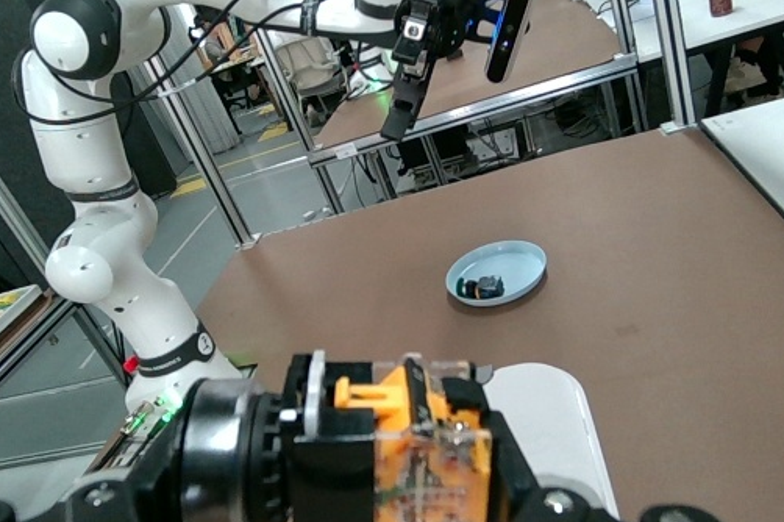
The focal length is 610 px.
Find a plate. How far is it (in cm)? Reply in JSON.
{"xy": [516, 263], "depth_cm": 109.3}
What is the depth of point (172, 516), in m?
0.13
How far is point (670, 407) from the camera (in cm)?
73.0
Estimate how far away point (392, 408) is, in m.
0.13
